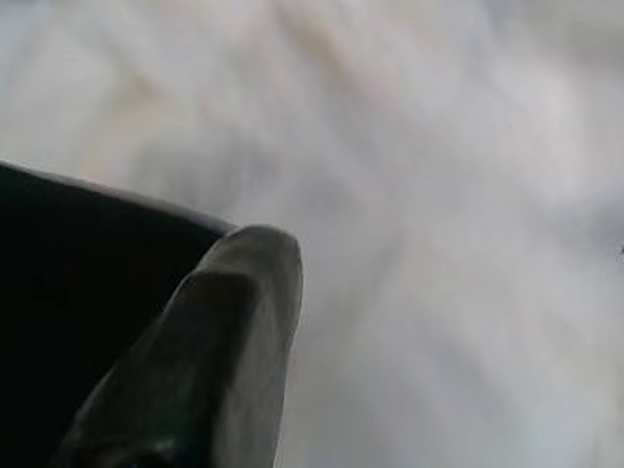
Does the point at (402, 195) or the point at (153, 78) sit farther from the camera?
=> point at (153, 78)
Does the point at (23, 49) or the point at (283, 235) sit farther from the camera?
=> point at (23, 49)
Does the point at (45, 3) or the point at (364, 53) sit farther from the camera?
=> point at (45, 3)
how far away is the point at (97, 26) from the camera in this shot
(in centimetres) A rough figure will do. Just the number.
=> 78
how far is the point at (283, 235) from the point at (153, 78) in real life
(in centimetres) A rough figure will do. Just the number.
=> 70
